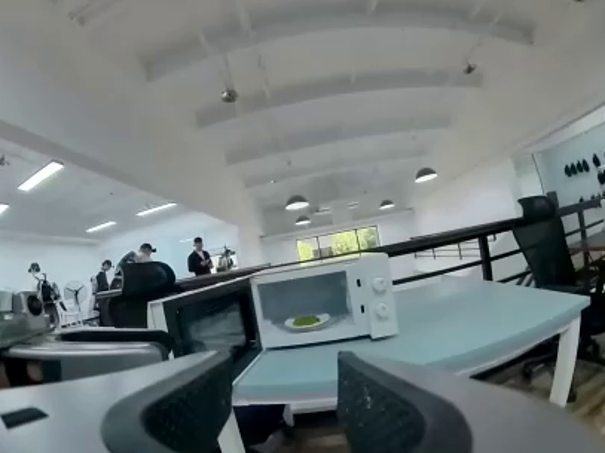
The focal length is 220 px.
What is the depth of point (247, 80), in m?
2.936
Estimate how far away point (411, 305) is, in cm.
87.4
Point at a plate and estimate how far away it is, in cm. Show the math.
Pixel: (323, 317)
Opposite edges: (286, 326), (329, 319)
Apparent size = sqrt((329 - 286)^2 + (326 - 319)^2) = 44 px
Physical size: about 14.6 cm
Depth = focal length * physical size / apparent size = 220 * 14.6 / 44 = 73.0 cm
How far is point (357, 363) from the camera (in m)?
0.083
